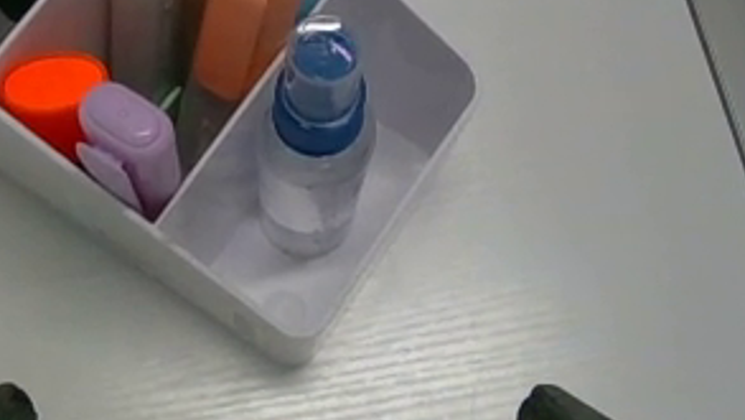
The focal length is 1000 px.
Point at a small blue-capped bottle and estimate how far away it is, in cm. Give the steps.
Location: (316, 143)
Opposite edges: (264, 122), (372, 154)
Span in pixels = √((372 − 264)² + (154 − 122)²) = 113 px
Actual span ≈ 2.9 cm
Distance = focal length × actual span ÷ span in pixels = 1000 × 2.9 ÷ 113 = 25.7 cm
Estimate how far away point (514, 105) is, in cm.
35.2
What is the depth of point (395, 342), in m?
0.331
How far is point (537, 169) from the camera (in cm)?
34.6
